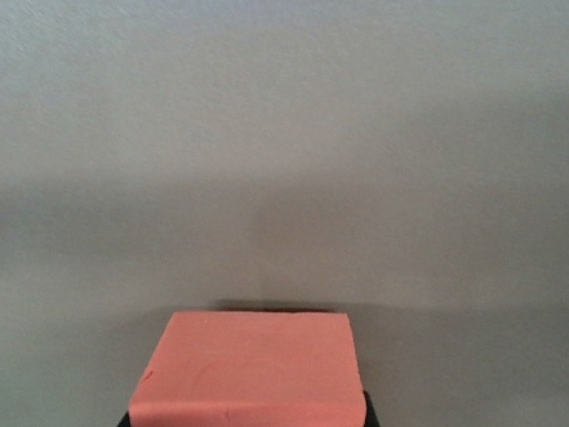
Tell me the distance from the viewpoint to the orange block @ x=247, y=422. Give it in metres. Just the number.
0.118

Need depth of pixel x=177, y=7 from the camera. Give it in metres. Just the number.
0.159

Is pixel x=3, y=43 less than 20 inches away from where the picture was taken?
Yes

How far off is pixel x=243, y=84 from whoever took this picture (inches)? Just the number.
6.5

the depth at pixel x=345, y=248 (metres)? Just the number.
0.179

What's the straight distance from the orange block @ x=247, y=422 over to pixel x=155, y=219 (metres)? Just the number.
0.088

